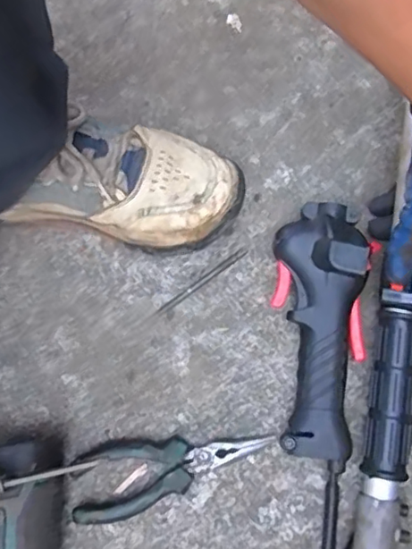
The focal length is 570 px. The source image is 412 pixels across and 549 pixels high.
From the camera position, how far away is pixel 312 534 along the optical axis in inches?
18.76

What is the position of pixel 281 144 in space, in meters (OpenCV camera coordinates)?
(0.076, -0.132, 0.565)

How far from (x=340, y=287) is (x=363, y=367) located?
7.5 cm

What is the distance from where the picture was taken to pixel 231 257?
1.774 feet

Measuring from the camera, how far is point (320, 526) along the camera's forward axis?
0.477m

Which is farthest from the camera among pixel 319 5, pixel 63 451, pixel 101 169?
pixel 63 451

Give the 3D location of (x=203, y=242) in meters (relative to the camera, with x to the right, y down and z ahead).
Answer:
(-0.001, -0.029, 0.496)

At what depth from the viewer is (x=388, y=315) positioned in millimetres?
454

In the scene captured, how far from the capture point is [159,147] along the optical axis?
1.643ft

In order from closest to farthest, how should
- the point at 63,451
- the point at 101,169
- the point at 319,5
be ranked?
the point at 319,5, the point at 101,169, the point at 63,451

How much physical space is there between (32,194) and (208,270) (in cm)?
16.3

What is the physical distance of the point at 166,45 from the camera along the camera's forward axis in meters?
0.611

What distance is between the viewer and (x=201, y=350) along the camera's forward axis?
0.524 m

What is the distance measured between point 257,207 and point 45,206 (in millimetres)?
187

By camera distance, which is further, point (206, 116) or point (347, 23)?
point (206, 116)

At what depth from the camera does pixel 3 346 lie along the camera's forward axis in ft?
1.822

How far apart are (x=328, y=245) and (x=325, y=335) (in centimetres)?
7.4

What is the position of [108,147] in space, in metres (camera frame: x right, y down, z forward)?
(-0.081, -0.107, 0.488)

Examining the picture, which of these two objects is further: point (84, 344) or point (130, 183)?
point (84, 344)

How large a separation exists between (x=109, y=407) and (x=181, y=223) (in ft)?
0.540

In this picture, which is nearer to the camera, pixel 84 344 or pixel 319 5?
pixel 319 5

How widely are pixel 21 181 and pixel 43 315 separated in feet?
0.535

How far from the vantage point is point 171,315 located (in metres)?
0.535
